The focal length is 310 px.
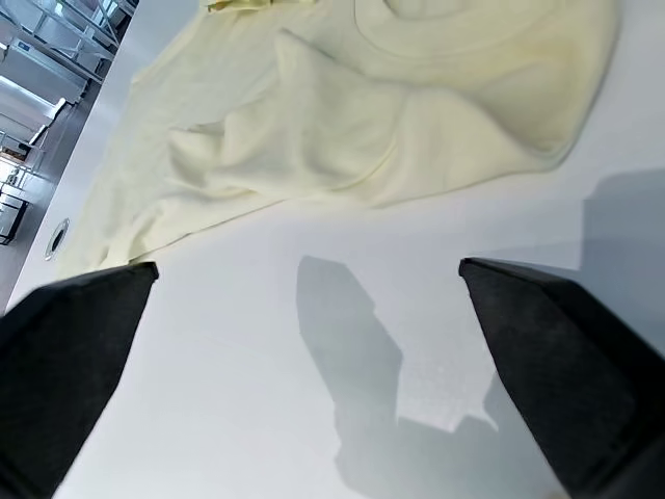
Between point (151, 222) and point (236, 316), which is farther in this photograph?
point (151, 222)

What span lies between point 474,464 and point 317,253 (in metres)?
0.097

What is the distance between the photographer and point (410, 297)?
0.115 meters

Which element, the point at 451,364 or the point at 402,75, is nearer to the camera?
the point at 451,364

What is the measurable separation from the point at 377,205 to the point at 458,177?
3.3 cm

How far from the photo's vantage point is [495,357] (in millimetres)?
78

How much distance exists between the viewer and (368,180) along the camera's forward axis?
138 mm

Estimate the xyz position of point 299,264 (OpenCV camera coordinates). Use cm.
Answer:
(-1.6, 0.0, 15.1)

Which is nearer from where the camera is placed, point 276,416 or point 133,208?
point 276,416

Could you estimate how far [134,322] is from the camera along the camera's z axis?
0.293 ft

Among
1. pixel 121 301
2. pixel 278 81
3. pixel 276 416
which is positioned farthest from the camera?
pixel 278 81

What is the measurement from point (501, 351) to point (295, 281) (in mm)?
95

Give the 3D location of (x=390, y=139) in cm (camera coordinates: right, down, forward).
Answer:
(2.5, -5.3, 13.4)

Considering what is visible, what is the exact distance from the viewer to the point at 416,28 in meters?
0.148

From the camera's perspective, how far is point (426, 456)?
0.321 feet

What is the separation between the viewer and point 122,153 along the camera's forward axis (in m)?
0.396

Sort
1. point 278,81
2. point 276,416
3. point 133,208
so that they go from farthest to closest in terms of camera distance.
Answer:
point 133,208 > point 278,81 > point 276,416

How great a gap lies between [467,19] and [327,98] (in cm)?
7.0

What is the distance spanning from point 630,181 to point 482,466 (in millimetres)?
91

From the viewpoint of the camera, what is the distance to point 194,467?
15.2 centimetres

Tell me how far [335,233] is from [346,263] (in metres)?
0.017

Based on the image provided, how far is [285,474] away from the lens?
0.403 feet

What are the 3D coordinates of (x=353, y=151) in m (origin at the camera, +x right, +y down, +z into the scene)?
(0.010, -0.052, 0.145)
